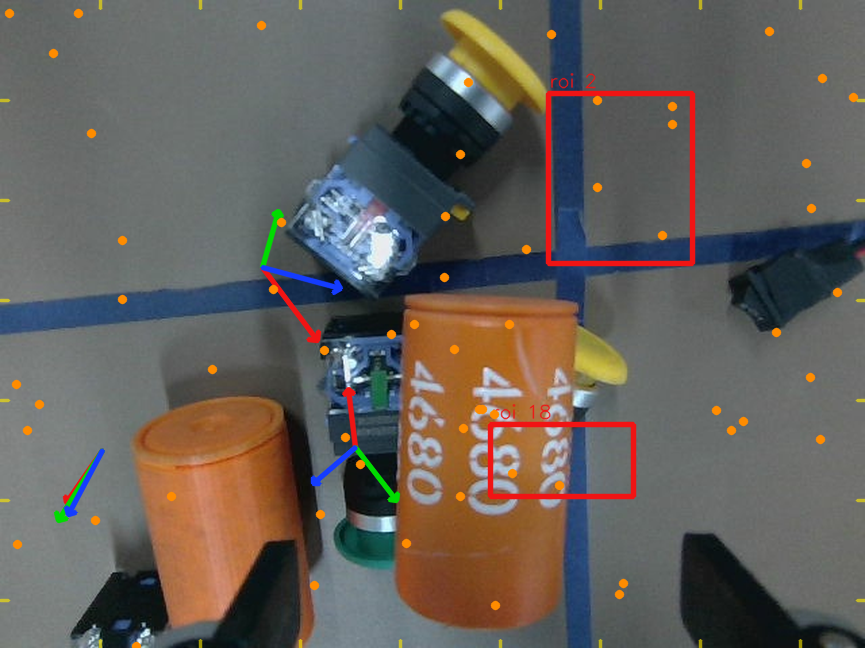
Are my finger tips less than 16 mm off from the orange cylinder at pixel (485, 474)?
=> No
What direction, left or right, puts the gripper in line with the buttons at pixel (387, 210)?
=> Left
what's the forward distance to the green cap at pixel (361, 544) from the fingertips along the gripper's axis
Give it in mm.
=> 41 mm
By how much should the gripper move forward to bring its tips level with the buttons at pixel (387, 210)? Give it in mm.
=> 25 mm
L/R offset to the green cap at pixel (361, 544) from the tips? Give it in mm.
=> Left 37 mm
